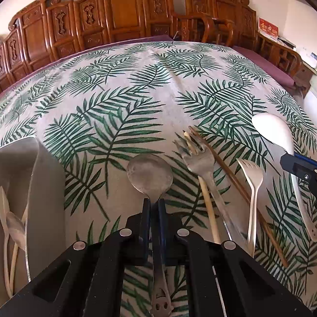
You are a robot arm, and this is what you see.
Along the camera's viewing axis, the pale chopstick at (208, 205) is 5.0 inches out.
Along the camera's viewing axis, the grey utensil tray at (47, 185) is 4.0 inches out.
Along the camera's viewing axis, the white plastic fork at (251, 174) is 4.9 inches out.
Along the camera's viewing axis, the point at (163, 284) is 3.5 inches out.
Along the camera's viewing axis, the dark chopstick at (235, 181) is 5.5 inches out.
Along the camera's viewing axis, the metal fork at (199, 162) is 5.3 inches out.
